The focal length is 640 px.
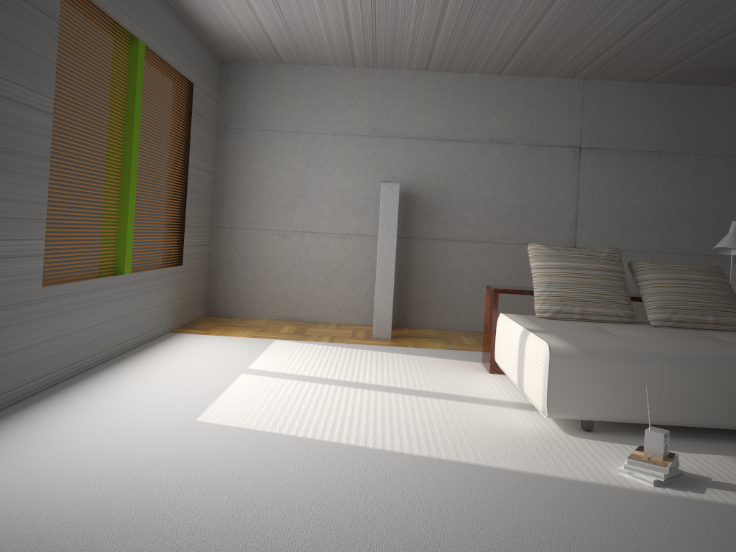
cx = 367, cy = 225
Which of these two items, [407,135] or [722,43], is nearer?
[722,43]

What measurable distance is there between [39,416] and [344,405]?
1772 millimetres

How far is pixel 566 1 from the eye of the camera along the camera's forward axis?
5.31 m

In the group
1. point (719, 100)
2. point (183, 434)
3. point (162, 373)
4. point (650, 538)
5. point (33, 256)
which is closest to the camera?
point (650, 538)

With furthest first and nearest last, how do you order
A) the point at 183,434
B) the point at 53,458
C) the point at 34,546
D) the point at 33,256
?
the point at 33,256 → the point at 183,434 → the point at 53,458 → the point at 34,546

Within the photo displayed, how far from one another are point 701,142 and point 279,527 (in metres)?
7.22

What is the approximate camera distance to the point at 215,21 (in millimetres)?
6343

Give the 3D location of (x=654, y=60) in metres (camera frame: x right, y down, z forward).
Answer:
(3.06, -1.76, 6.78)

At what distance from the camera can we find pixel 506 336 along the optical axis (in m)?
4.87

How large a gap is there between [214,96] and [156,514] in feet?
19.3

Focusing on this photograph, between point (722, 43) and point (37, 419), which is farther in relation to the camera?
point (722, 43)

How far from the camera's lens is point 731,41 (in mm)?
6048

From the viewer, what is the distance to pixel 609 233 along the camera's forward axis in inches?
304

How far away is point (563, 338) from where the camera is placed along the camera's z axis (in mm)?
4034

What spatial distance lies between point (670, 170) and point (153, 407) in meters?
6.55

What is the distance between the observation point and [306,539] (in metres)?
2.29

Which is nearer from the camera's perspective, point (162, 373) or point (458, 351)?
point (162, 373)

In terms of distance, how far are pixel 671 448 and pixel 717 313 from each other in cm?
174

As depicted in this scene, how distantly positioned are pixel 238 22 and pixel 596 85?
4323 millimetres

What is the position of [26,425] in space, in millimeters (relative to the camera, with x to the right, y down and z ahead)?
(-1799, 1056, 3344)

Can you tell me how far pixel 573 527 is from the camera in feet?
8.26

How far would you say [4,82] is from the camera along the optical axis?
3425mm

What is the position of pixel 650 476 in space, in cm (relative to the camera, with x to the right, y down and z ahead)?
(135, 120, 302)
